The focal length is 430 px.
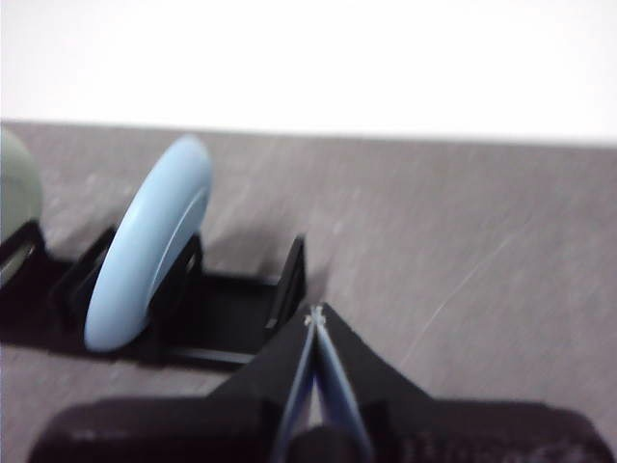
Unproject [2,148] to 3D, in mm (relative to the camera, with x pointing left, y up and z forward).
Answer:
(297, 78, 412)

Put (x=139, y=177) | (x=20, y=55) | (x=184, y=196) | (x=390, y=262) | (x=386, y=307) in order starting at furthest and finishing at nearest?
(x=20, y=55), (x=139, y=177), (x=390, y=262), (x=386, y=307), (x=184, y=196)

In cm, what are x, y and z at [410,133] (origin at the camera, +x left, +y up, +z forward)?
(-17.0, 17.4, 78.5)

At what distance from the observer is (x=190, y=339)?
1.407 ft

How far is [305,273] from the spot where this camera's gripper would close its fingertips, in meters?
0.338

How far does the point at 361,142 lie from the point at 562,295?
0.421m

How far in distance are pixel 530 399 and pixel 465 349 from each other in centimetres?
6.6

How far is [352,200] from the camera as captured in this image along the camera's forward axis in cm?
62.5

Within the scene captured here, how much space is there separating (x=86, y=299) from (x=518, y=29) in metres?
0.688

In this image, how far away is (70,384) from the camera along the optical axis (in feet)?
1.308

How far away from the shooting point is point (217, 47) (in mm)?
748

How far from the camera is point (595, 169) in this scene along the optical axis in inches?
26.20

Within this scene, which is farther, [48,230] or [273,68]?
[273,68]

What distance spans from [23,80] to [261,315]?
73.8 centimetres

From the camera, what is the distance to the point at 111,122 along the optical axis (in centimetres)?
86.2

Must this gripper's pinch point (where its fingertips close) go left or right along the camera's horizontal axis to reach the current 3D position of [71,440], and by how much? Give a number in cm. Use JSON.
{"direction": "left", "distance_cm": 2.9}

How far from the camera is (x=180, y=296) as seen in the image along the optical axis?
1.451 ft

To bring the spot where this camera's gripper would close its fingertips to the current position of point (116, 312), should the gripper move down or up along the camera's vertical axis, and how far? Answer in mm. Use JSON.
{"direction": "down", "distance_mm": 34}

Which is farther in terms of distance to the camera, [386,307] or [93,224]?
[93,224]

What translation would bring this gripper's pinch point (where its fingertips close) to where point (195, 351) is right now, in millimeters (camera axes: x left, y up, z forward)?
(112, -87, 269)

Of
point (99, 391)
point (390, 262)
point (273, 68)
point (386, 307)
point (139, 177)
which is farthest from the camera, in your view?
point (273, 68)

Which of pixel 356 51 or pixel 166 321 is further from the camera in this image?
pixel 356 51

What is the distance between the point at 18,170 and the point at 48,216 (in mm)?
202

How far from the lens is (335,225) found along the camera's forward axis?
0.580m

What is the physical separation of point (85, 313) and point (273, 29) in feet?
1.763

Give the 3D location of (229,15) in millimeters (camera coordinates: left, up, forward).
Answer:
(141, 351, 716)

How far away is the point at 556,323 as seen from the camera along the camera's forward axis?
434 millimetres
